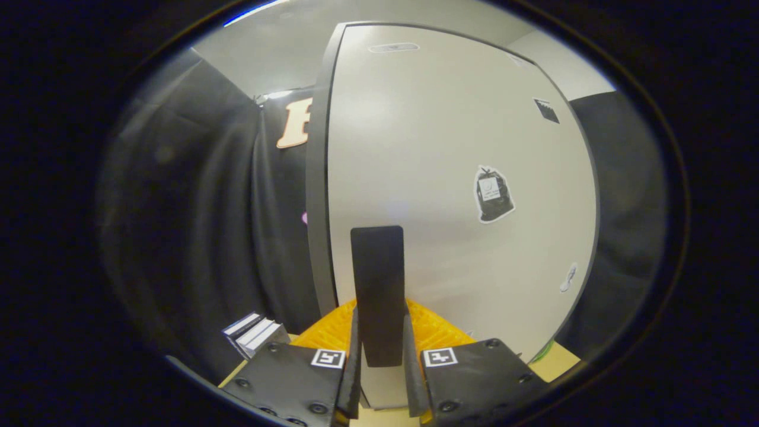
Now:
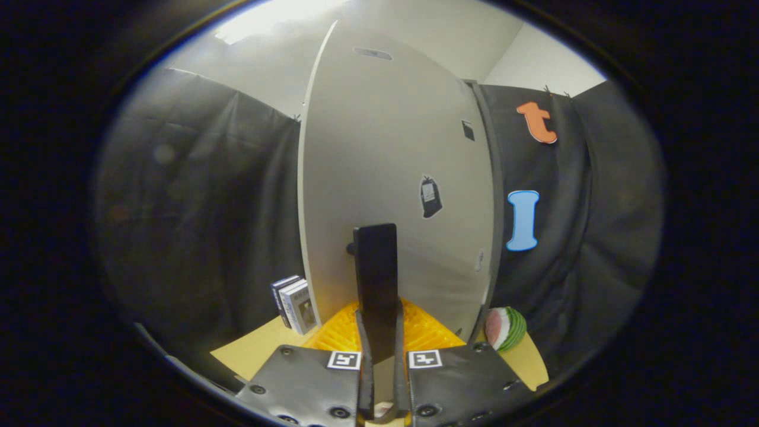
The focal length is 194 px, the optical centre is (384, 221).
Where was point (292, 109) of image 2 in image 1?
[254, 89]
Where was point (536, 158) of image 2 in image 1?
hidden
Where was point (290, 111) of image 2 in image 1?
[251, 91]
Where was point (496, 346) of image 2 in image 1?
[527, 361]
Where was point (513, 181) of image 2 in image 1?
hidden
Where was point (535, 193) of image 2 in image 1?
hidden
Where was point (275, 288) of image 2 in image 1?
[231, 339]
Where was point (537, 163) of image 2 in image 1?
hidden
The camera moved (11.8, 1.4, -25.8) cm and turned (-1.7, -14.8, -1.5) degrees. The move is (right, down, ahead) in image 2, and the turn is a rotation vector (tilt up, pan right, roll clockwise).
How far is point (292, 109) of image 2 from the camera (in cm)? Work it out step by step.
Same point in image 1: (254, 89)
Lens distortion: too large to triangulate
Depth by eye ≈ 101.6 cm
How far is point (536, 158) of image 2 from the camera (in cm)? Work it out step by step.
Same point in image 1: hidden, so can't triangulate
Depth by eye ≈ 61.9 cm
